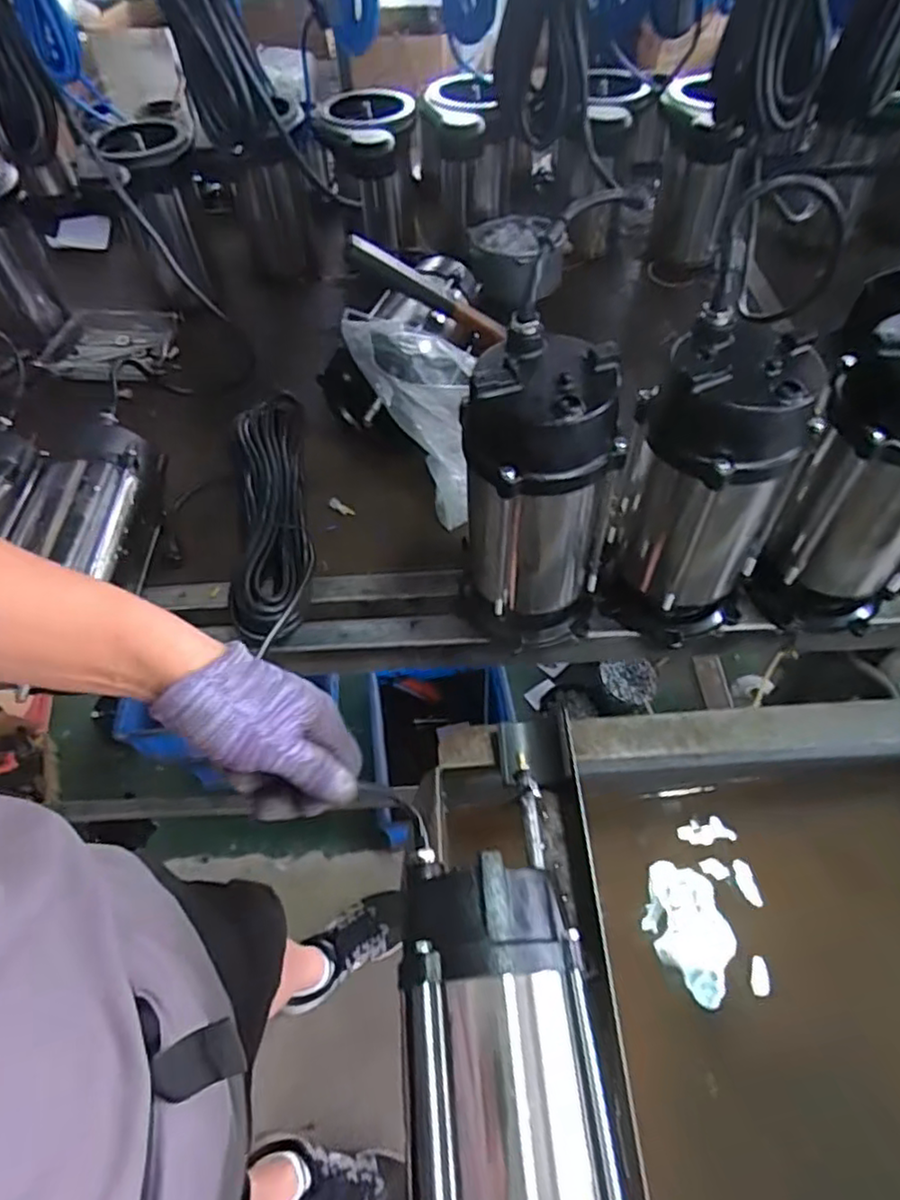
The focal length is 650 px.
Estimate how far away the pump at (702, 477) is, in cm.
59.2
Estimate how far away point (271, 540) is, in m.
0.742
